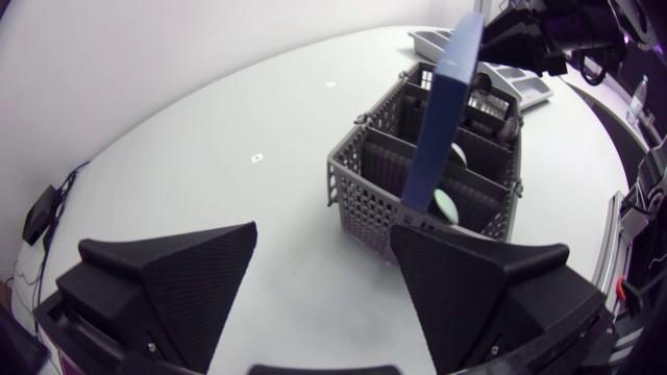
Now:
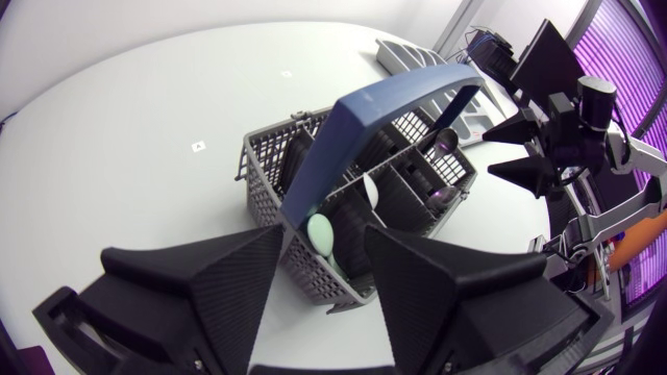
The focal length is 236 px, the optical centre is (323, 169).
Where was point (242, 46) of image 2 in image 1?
[286, 71]
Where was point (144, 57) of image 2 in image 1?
[200, 99]
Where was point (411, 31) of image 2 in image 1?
[445, 19]
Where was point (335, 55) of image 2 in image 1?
[373, 58]
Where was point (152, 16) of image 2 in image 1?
[198, 64]
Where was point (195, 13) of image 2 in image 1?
[236, 53]
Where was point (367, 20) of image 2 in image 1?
[399, 19]
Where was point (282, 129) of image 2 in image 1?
moved
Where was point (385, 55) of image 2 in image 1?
[421, 45]
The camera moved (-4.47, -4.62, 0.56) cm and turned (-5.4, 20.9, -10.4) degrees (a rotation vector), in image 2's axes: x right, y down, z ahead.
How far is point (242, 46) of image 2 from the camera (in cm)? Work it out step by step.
In image 1: (286, 71)
Lens distortion: too large to triangulate
Estimated depth ≈ 45.2 cm
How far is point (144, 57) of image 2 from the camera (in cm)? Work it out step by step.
In image 1: (200, 99)
Lens distortion: too large to triangulate
Estimated depth ≈ 35.5 cm
